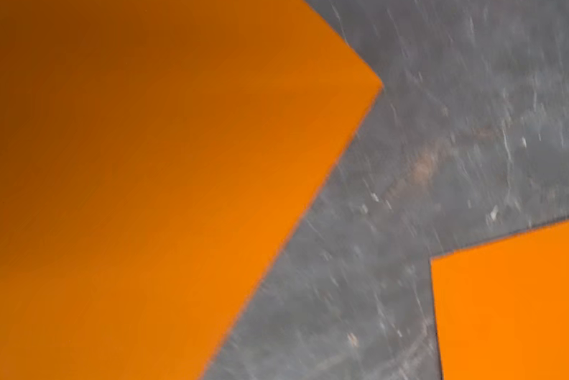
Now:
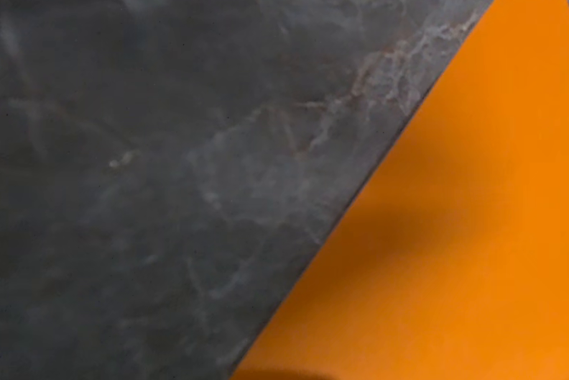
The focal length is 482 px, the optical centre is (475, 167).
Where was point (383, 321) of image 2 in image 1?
out of view
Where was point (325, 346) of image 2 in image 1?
out of view
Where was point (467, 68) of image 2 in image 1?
out of view
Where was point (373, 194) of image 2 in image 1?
out of view
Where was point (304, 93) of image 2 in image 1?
out of view
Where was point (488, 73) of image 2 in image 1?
out of view
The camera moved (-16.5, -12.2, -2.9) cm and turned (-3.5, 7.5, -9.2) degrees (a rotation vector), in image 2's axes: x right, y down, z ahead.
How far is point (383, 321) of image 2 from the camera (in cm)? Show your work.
In image 1: out of view, so can't triangulate
Depth by eye ≈ 10.3 cm
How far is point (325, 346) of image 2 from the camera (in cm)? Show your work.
In image 1: out of view, so can't triangulate
Depth by eye ≈ 9.2 cm
